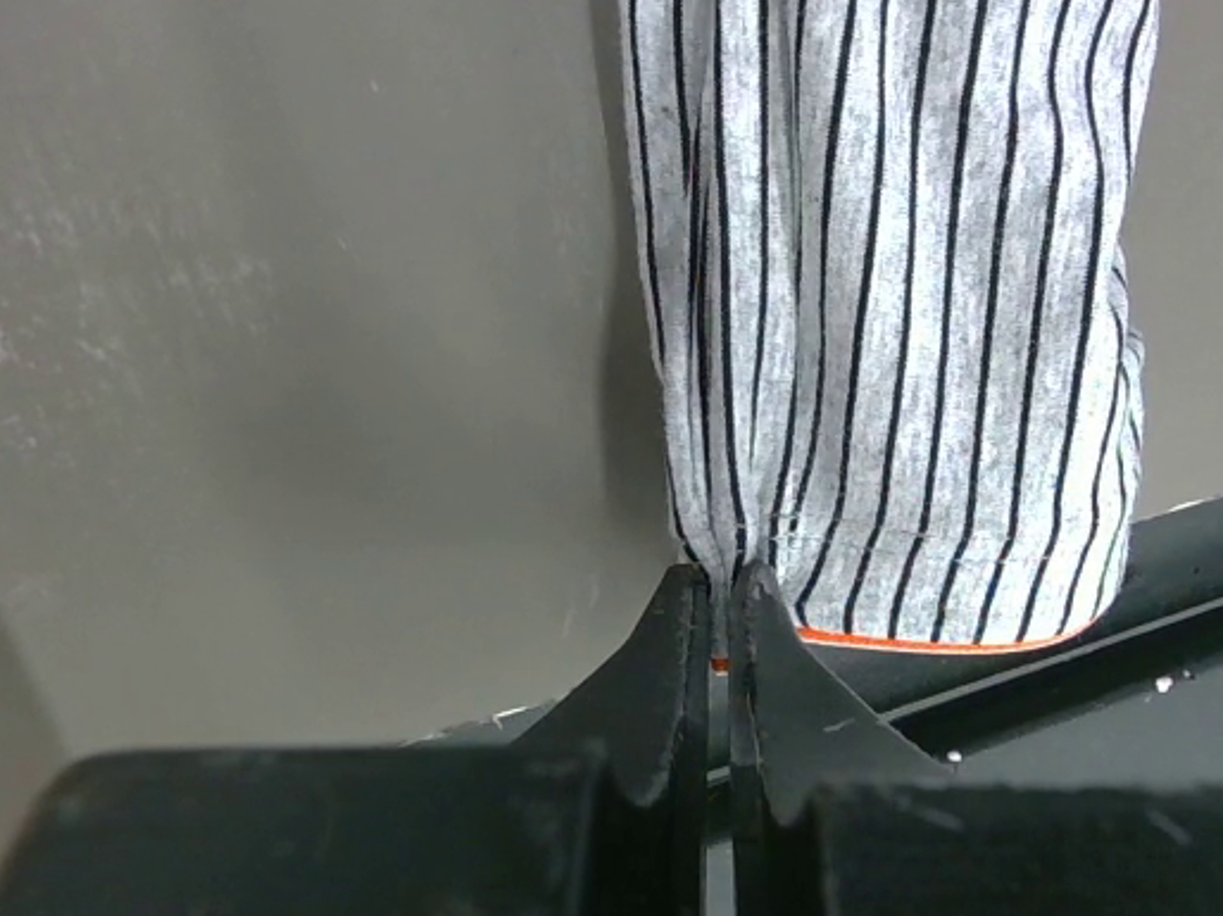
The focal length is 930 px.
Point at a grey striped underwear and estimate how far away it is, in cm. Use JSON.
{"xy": [888, 84], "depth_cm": 12.4}
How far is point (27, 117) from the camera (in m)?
0.114
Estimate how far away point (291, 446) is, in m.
0.135
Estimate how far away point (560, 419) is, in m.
0.147
